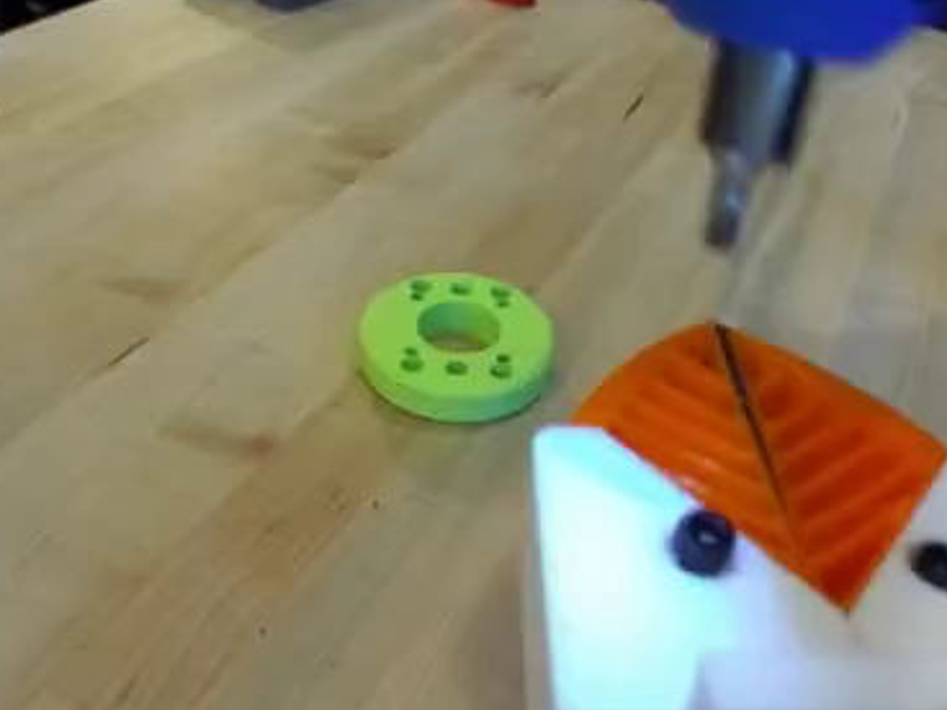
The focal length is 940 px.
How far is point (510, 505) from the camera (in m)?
0.371
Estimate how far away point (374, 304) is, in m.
0.433
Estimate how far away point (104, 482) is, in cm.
36.0
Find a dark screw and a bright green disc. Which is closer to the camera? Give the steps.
Dark screw: at (701, 541), depth ~ 11.0 cm
Bright green disc: at (456, 330), depth ~ 44.0 cm
Depths: 11.0 < 44.0
Closer to the camera: dark screw
